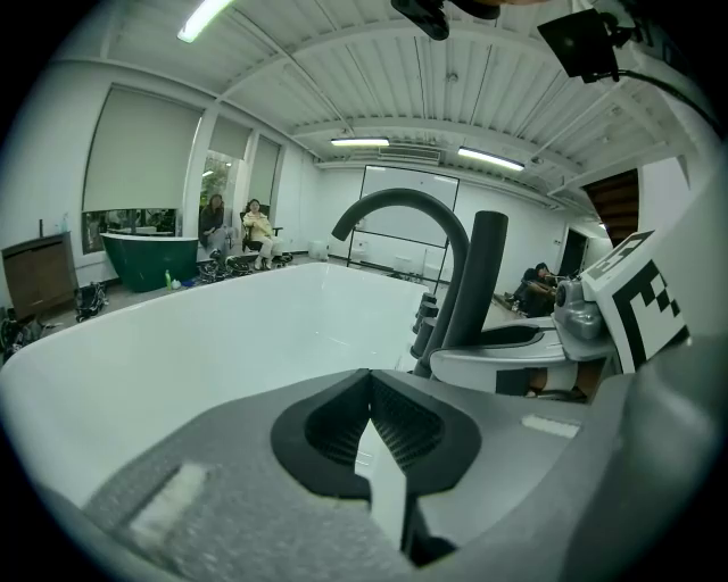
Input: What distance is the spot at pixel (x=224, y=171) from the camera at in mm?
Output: 2045 millimetres
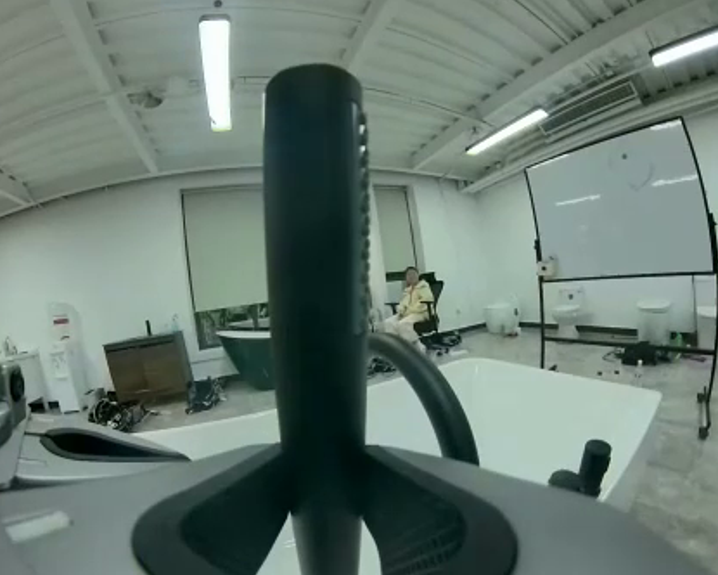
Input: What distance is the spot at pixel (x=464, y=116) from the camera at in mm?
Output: 2495 millimetres
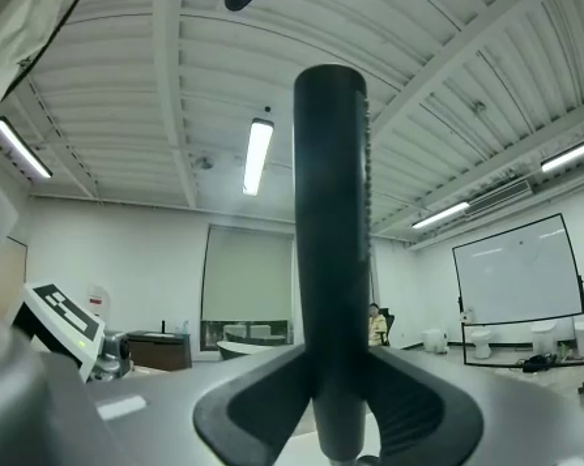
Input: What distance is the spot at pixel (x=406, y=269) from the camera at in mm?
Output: 3959 millimetres
